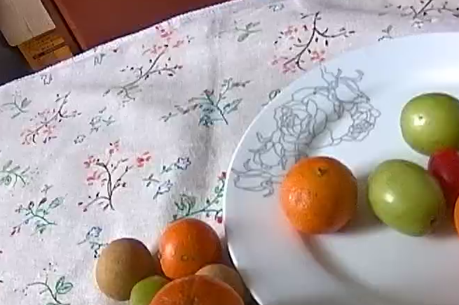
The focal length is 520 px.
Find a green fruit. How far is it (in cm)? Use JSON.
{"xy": [403, 196], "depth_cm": 19.1}
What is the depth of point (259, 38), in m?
0.34
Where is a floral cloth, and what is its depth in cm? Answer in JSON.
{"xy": [108, 145], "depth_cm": 34.1}
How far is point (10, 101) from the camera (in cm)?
43.7
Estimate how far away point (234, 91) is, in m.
0.33
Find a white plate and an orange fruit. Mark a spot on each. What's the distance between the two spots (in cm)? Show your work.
White plate: at (368, 290), depth: about 19.5 cm
Orange fruit: at (318, 192), depth: about 20.7 cm
Difference in the image plane: about 4.3 cm
Depth difference = 20.7 - 19.5 = 1.2 cm
Distance = sqrt(difference in the image plane^2 + depth difference^2) = sqrt(4.3^2 + 1.2^2) = 4.5 cm
